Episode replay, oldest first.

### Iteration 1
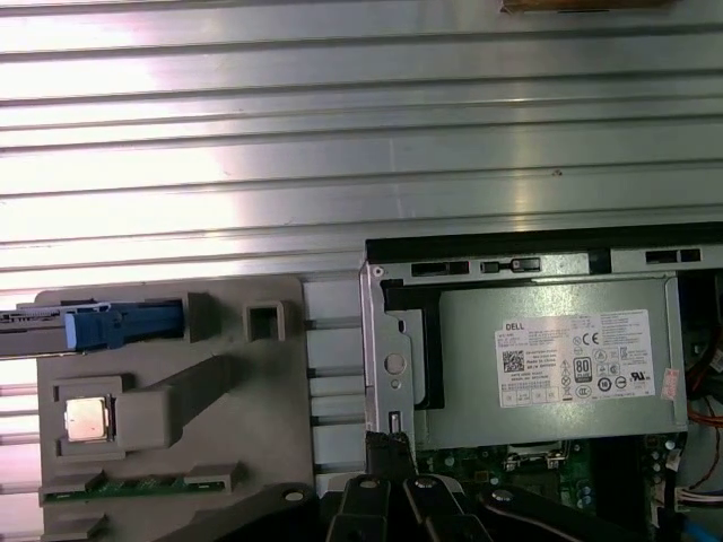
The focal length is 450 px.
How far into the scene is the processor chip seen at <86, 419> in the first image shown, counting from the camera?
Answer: 13.5 inches
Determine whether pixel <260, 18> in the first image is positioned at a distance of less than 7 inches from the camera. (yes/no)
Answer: No

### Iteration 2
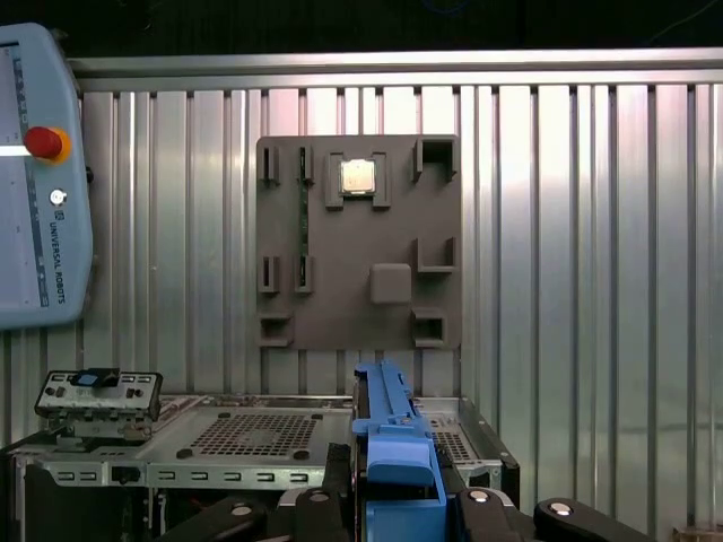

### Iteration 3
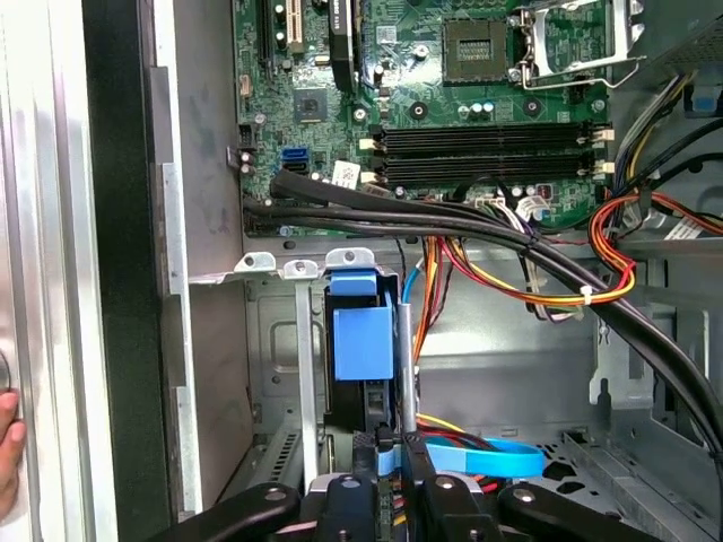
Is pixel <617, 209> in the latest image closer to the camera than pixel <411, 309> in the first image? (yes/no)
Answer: No
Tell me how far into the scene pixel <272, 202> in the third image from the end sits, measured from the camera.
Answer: 14.7 inches
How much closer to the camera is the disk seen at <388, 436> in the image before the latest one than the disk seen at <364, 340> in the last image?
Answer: 1.1 inches
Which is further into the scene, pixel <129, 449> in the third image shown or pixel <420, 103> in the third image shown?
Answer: Pixel <420, 103> in the third image shown
